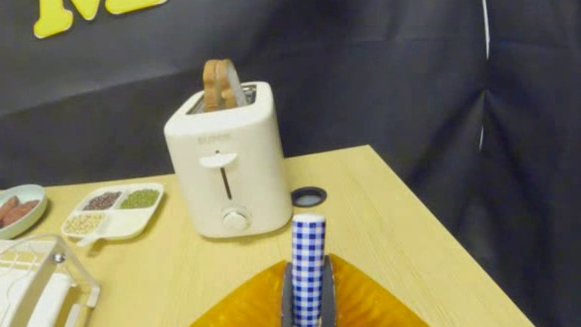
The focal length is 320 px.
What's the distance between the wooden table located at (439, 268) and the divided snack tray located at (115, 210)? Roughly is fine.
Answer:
about 0.46 m
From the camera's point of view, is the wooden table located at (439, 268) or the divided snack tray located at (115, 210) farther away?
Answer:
the divided snack tray
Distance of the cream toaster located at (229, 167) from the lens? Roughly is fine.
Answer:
about 0.33 m
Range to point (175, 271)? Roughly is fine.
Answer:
about 0.33 m
